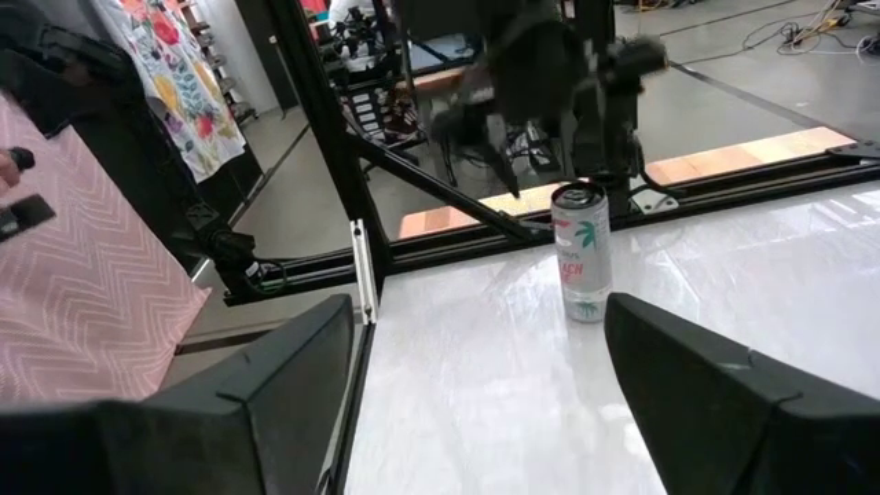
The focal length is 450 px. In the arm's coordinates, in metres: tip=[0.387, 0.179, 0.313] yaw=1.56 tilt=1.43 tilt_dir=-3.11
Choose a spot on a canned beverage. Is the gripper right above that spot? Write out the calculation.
Canned beverage: pixel (579, 208)
Where the gripper would land: below the image
Offset right in the image ≈ 0.092 m
Offset up in the image ≈ 0.321 m
Image right, in the arm's axes = (cos(yaw), sin(yaw)) = (cos(1.56), sin(1.56)) = (0.011, 1.000)
Image up, in the arm's axes = (-sin(yaw), cos(yaw)) = (-1.000, 0.011)
Move = offset right × image right + offset up × image up = 0.092 × (0.011, 1.000) + 0.321 × (-1.000, 0.011) = (-0.320, 0.096) m
Target = tip + move = (0.387, 0.179) + (-0.320, 0.096) = (0.067, 0.275) m
Distance to move = √((-0.320)² + 0.096²) = 0.334 m
Lined up (within 0.02 m)? 0.334 ≥ 0.02, so no
